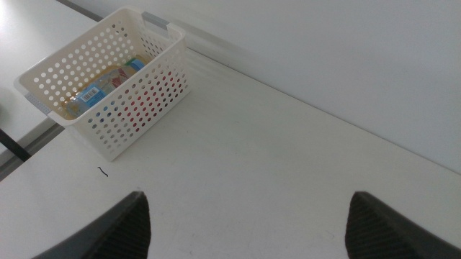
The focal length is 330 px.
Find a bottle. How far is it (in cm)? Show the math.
Pixel: (109, 81)
Endpoints: (67, 111), (140, 60)
Apparent size = sqrt((140 - 67)^2 + (111 - 60)^2) = 89 px
Real size ≈ 16.8 cm
Distance from the camera = focal length * real size / apparent size = 330 * 16.8 / 89 = 62.3 cm
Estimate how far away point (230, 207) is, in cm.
53.7
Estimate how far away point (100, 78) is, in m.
0.64
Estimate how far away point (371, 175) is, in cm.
54.9
